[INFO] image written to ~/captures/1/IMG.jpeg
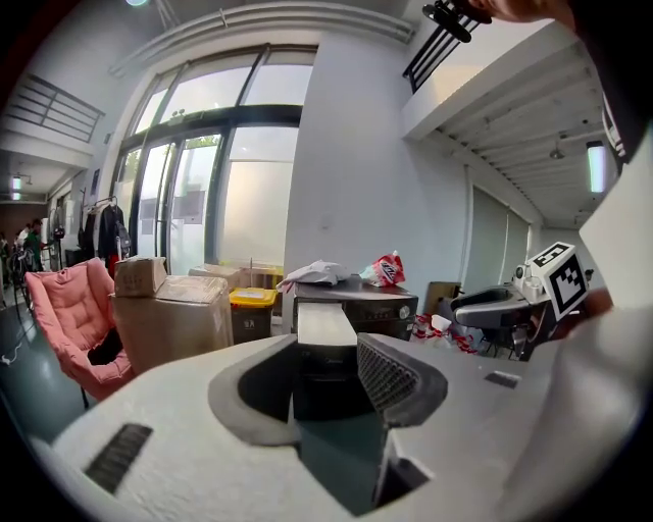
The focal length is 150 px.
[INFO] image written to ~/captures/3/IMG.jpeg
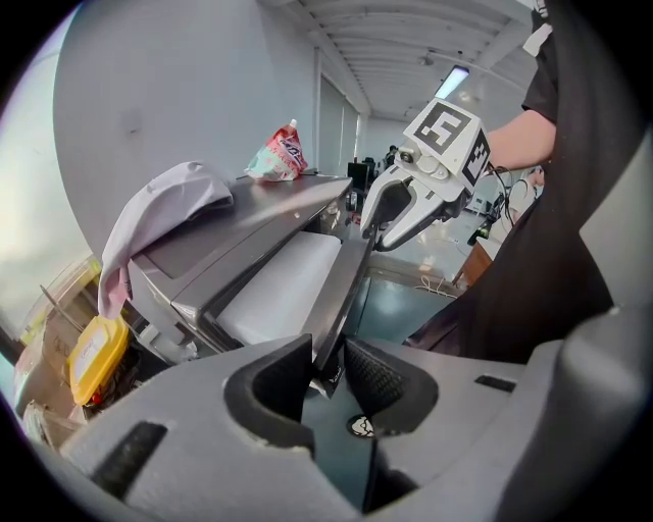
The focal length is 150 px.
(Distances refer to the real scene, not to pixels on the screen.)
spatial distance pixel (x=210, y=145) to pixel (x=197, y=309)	3.7ft.
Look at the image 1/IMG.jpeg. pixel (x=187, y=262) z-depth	5.1ft.
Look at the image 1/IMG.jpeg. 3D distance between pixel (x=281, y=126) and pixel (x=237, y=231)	4.7ft.
